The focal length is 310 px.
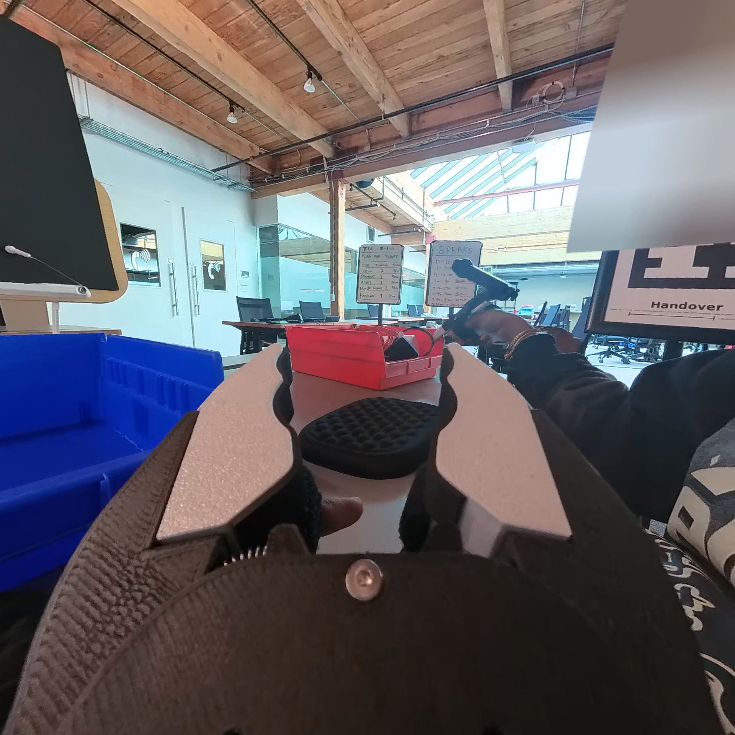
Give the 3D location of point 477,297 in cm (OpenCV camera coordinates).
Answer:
(20.2, -12.8, 56.4)

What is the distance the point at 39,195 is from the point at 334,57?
13.097ft

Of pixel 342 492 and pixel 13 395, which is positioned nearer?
pixel 342 492

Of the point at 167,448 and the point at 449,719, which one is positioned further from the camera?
the point at 167,448

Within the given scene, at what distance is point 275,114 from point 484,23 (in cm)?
233.1

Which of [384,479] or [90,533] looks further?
[384,479]

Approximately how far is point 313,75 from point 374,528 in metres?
4.68

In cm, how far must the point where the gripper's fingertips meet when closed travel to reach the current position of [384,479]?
14.5

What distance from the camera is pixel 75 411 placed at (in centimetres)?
33.7

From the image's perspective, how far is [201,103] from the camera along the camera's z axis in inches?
156.80

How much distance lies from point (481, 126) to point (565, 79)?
864 mm

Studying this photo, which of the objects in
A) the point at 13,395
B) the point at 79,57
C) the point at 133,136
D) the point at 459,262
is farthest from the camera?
the point at 133,136

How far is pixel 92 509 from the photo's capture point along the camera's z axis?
0.15 m

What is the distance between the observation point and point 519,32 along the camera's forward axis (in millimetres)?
2839

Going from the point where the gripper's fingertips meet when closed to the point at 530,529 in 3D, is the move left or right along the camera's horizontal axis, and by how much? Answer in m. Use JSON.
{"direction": "right", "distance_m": 0.032}

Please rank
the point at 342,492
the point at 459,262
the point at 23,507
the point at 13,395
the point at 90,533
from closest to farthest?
the point at 90,533, the point at 23,507, the point at 342,492, the point at 13,395, the point at 459,262

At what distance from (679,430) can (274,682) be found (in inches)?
14.23

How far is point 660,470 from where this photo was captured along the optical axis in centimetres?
26.7

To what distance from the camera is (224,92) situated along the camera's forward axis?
3728mm

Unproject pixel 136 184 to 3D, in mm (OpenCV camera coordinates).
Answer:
(-3092, -2451, 4134)

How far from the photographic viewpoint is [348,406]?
0.38 m

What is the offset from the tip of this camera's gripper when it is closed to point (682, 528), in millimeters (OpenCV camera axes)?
(185, 104, 37)

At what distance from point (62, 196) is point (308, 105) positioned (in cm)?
464.7

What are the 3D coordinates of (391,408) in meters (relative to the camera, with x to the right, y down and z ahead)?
(0.029, 0.050, 0.371)

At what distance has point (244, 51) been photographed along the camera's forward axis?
3.15 m

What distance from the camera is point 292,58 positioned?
322.7 centimetres

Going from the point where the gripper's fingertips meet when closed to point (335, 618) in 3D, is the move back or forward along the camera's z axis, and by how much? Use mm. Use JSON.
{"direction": "back", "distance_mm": 98}
